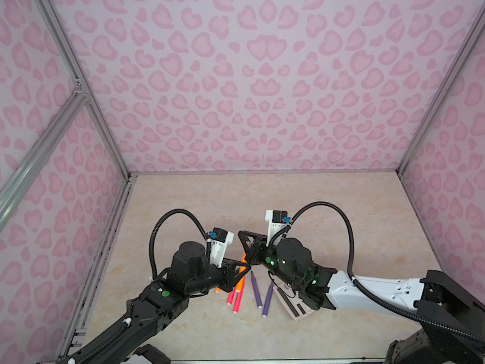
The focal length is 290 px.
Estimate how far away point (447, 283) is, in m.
0.471
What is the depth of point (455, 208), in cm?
96.7
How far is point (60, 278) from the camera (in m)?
0.867
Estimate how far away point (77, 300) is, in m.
0.939
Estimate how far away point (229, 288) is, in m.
0.680
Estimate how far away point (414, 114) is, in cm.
105.8
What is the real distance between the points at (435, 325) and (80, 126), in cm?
107.6
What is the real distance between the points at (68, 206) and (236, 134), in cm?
62.8
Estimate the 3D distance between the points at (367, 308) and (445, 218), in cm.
66.7
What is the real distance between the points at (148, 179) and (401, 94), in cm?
101.3
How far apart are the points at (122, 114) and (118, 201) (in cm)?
35.7
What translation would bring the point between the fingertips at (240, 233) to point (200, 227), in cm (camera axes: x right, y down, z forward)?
-9.4, -2.6, -9.4
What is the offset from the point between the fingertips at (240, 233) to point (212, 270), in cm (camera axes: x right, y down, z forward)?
-6.3, 7.6, -9.7
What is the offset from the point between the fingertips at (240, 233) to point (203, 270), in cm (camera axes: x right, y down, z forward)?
-8.4, 7.2, -11.1
